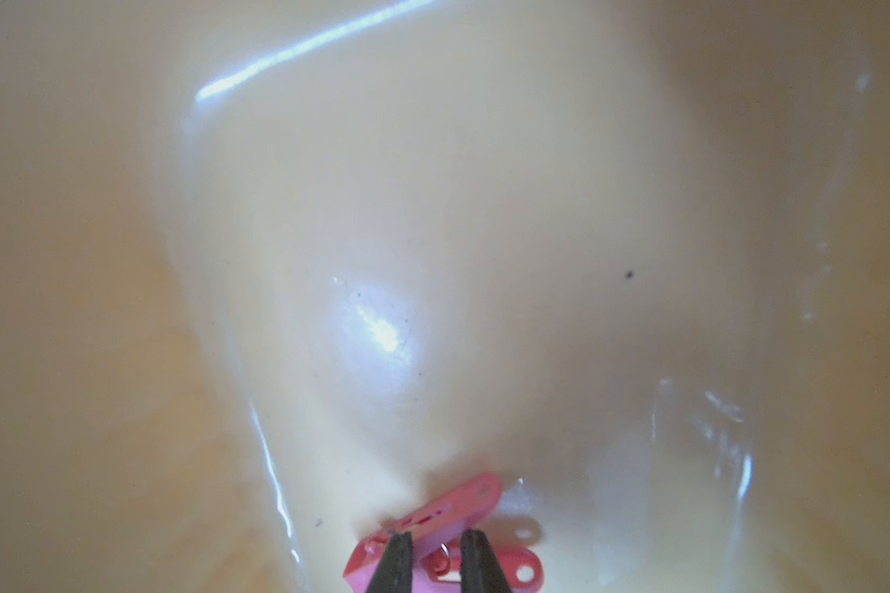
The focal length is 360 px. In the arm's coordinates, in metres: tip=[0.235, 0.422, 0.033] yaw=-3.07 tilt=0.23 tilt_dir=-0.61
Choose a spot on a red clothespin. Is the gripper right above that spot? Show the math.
Red clothespin: at (435, 526)
Where the gripper would land: (442, 526)
Offset right in the image ~ -0.002 m
Offset up in the image ~ -0.001 m
Image right, in the arm's axes = (cos(yaw), sin(yaw)) = (cos(-3.07), sin(-3.07)) = (-0.997, -0.072)
Image up, in the arm's axes = (-sin(yaw), cos(yaw)) = (0.072, -0.997)
Move = offset right * image right + offset up * image up = -0.002 * (-0.997, -0.072) + (-0.001) * (0.072, -0.997) = (0.002, 0.001) m
New position = tip + move = (0.235, 0.422) + (0.002, 0.001) = (0.237, 0.423) m
Distance to move = sqrt(0.002**2 + 0.001**2) = 0.002 m
Lined up (within 0.02 m)? 0.002 < 0.02, so yes
